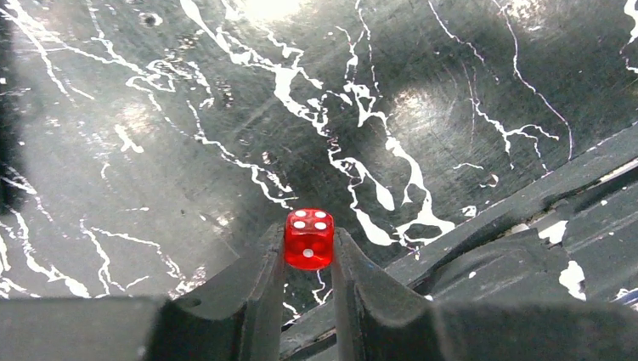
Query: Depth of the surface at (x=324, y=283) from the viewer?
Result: Seen from the camera, the surface at (x=324, y=283) lies at a depth of 0.201 metres.
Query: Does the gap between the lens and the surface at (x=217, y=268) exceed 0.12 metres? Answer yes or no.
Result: yes
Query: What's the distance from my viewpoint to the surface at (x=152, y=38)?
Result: The depth at the surface at (x=152, y=38) is 0.158 metres.
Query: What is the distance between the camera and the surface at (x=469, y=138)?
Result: Measured from the camera, the surface at (x=469, y=138) is 0.169 metres away.
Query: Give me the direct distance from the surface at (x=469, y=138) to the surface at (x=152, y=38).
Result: The estimated distance from the surface at (x=152, y=38) to the surface at (x=469, y=138) is 0.147 metres.
